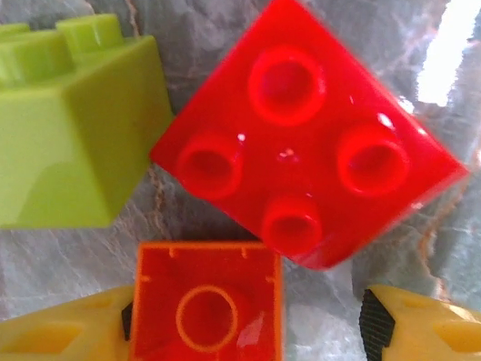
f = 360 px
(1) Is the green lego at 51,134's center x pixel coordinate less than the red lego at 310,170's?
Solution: Yes.
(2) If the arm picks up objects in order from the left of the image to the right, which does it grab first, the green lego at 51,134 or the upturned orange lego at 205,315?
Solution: The green lego.
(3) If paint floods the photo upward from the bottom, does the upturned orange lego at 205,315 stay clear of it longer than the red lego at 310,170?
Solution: No.
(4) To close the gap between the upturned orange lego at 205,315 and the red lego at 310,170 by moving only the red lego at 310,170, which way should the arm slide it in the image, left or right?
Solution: Left.
